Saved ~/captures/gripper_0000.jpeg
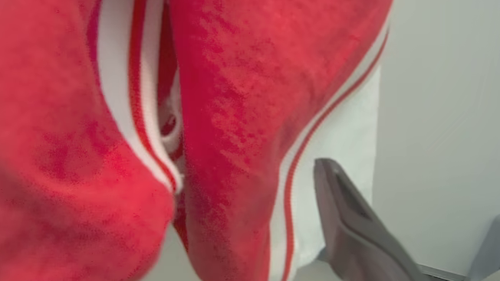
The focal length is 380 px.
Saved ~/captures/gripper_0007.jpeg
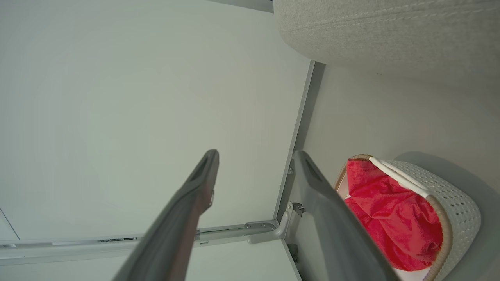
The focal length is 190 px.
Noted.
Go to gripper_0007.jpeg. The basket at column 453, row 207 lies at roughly 269 mm from the camera.
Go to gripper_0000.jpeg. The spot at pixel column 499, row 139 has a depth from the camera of 629 mm.
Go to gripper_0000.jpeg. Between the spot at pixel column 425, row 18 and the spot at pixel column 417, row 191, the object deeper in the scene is the spot at pixel column 417, row 191.
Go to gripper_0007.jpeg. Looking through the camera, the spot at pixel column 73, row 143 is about 664 mm away.
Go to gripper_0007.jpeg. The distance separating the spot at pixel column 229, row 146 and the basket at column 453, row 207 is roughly 686 mm.
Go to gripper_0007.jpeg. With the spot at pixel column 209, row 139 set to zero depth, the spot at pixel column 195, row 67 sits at -139 mm.
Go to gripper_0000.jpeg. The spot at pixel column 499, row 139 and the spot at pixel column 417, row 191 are 155 mm apart.
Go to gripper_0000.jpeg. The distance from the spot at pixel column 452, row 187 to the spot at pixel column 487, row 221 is 92 mm.
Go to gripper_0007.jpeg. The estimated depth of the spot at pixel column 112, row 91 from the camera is 623 mm.
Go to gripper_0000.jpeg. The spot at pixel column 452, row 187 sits 679 mm from the camera.
